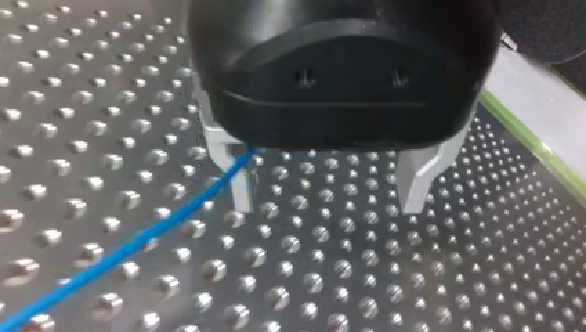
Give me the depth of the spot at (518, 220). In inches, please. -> 12.1 inches.
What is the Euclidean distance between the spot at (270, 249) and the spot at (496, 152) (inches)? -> 10.7 inches.
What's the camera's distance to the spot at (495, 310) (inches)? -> 9.0 inches.
